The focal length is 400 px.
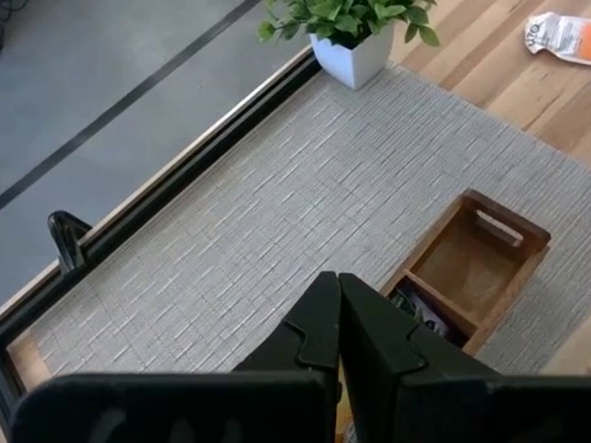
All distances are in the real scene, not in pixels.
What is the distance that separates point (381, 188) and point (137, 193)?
262 millimetres

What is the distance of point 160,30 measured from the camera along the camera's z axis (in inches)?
81.32

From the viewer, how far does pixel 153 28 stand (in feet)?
6.83

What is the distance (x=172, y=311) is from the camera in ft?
1.27

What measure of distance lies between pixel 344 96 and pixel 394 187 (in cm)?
13.4

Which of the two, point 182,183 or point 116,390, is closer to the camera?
point 116,390

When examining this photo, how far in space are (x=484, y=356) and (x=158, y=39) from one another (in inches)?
85.53

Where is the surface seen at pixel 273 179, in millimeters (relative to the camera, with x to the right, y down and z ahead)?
(-23, -45, 429)

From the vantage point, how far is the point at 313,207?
1.329ft

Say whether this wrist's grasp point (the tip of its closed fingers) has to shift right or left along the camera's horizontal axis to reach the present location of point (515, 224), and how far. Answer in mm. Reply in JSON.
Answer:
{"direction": "right", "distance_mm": 152}

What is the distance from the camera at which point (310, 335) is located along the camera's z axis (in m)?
0.07

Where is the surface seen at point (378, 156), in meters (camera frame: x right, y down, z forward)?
(0.087, -0.067, 0.414)

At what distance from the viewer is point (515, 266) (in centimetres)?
32.8

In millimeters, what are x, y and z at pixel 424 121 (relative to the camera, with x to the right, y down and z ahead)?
(137, -107, 421)

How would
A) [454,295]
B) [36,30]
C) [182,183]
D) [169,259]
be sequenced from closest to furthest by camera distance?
[454,295] < [169,259] < [182,183] < [36,30]

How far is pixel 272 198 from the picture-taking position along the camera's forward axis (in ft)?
1.38

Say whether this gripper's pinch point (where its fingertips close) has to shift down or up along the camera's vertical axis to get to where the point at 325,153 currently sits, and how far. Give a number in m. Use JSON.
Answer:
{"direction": "up", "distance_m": 0.093}

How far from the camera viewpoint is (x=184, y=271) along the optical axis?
0.41m

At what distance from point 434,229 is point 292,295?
0.459 ft

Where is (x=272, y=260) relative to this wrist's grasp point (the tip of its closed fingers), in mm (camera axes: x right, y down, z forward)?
(-35, 18, 280)

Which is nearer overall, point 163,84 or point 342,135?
point 342,135

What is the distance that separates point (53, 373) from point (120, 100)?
5.771ft

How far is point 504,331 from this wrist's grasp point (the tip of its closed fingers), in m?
0.27

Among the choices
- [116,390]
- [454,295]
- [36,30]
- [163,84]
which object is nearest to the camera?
[116,390]

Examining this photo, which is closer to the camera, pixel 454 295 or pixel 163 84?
pixel 454 295

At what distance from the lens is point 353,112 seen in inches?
17.54

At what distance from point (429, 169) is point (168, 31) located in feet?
6.71
